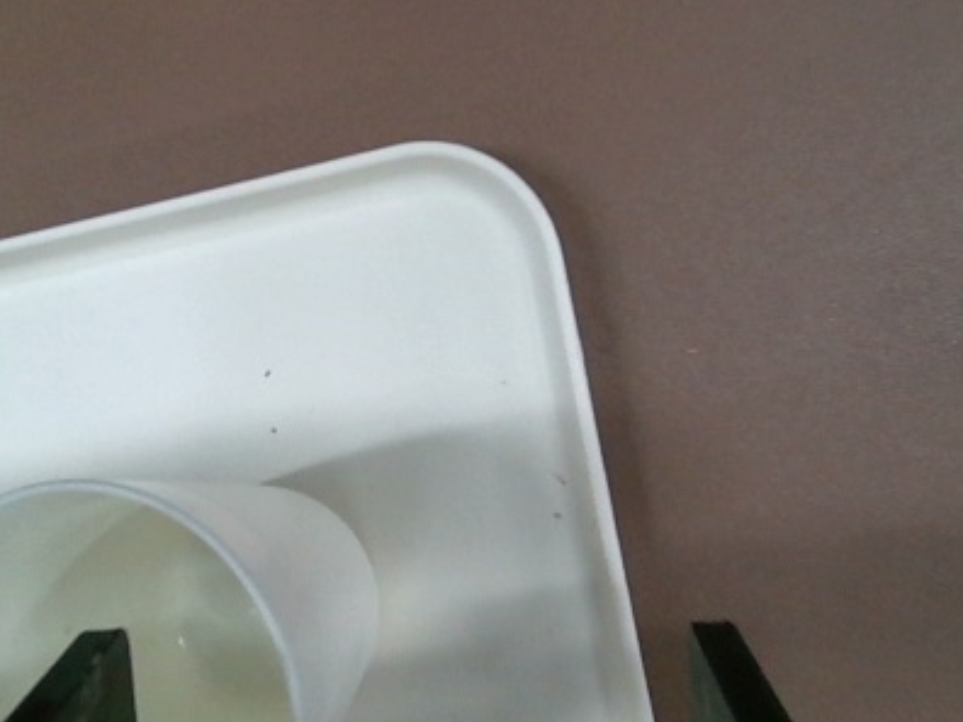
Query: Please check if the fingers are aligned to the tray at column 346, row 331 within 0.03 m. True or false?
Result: false
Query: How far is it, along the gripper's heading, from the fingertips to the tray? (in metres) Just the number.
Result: 0.074
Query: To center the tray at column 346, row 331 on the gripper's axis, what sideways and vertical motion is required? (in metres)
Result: left 0.020, then up 0.044
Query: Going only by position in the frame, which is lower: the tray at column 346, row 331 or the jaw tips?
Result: the jaw tips
